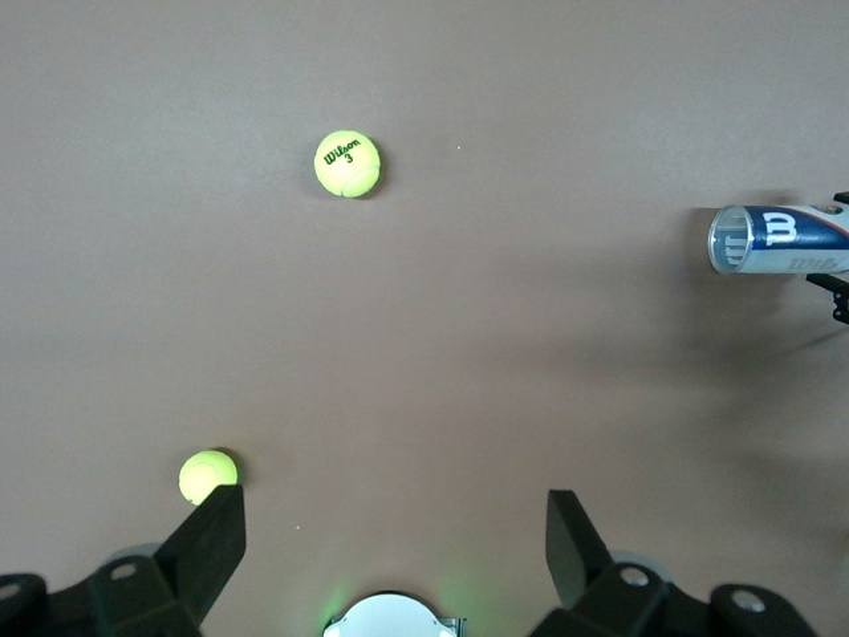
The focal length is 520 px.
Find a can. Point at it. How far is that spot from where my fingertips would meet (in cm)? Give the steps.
Where the fingertips would meet: at (396, 518), depth ≈ 16.4 cm
Can: at (752, 239), depth ≈ 49.8 cm
Forward = object depth - fingertip depth = 49.8 - 16.4 = 33.4 cm
Right of the fingertips ≈ 32.7 cm
Down from the fingertips ≈ -14.5 cm
Total distance = sqrt(forward^2 + right^2 + down^2) = sqrt(33.4^2 + 32.7^2 + (-14.5)^2) = 48.9 cm
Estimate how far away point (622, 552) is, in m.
0.700
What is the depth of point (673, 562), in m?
0.703
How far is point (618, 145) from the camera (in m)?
0.572
